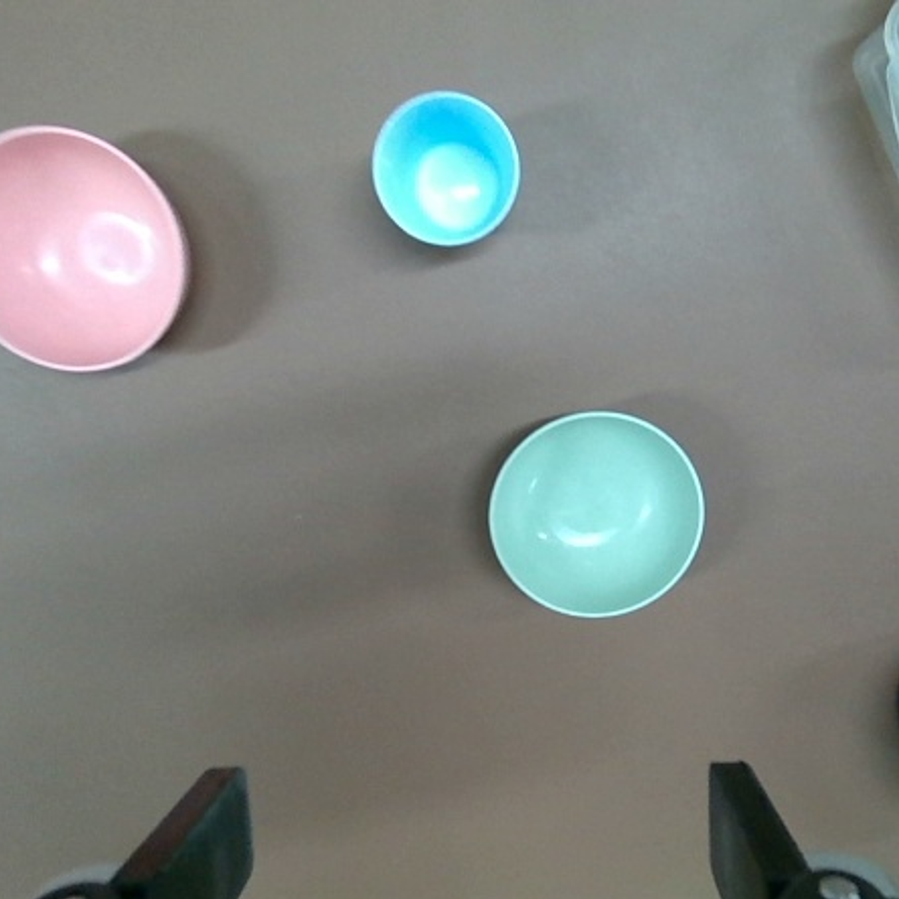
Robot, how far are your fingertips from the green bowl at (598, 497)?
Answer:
Around 389 mm
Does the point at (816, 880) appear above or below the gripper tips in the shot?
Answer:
Below
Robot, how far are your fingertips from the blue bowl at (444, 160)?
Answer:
Around 420 mm
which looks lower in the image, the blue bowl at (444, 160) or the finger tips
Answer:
The finger tips
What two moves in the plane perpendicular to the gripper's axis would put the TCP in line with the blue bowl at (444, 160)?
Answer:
Left: 41 mm and up: 225 mm
